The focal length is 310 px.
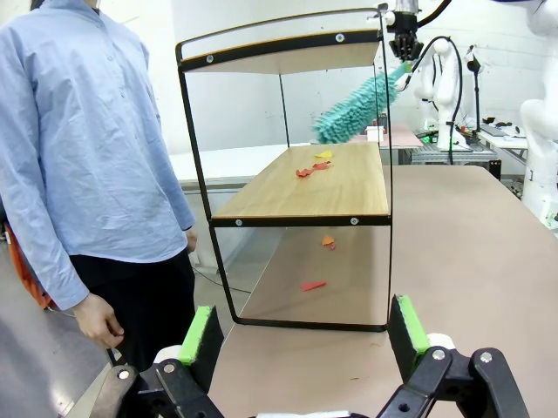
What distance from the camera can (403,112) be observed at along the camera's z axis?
115.59 inches

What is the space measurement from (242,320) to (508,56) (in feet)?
12.678

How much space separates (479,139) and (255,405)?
2.354 meters

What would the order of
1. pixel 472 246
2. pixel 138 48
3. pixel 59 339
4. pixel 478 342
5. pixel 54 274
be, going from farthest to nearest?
1. pixel 59 339
2. pixel 138 48
3. pixel 472 246
4. pixel 54 274
5. pixel 478 342

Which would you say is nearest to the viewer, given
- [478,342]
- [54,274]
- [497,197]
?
[478,342]

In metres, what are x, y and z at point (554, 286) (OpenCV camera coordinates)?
(0.425, 0.096, 0.361)

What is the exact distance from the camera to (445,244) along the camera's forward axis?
1.750ft

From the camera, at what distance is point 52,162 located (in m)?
0.400

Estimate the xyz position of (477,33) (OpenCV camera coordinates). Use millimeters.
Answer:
(2067, -2069, 2490)

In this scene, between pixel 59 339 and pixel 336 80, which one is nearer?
pixel 59 339

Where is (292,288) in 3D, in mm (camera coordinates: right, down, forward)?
(11, 99, 485)

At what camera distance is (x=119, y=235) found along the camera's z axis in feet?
1.654

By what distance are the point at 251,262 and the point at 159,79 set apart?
1.383 metres

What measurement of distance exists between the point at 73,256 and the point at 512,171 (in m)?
4.192

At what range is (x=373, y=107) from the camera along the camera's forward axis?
736 millimetres

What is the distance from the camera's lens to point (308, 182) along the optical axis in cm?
43.5

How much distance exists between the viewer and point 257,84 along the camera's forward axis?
2886 millimetres

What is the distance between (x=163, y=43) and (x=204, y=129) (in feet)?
2.176

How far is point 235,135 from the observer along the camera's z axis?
2480 mm

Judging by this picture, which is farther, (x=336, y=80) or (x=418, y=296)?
(x=336, y=80)

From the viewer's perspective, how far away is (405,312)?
4.74 inches

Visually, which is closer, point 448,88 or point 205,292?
point 448,88

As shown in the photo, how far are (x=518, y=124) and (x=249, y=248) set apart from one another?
3277 millimetres
